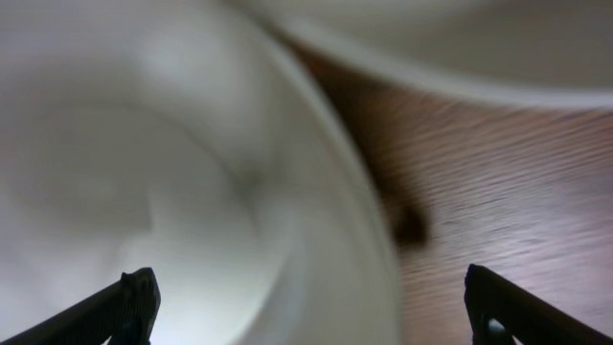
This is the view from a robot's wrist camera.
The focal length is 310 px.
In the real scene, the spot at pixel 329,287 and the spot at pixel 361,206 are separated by 3.6 centimetres, point to point.
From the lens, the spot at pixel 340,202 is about 11.4 centimetres away.
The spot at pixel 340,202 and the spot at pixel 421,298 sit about 4.9 centimetres from each other.
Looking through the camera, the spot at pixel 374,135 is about 10.7 centimetres away.
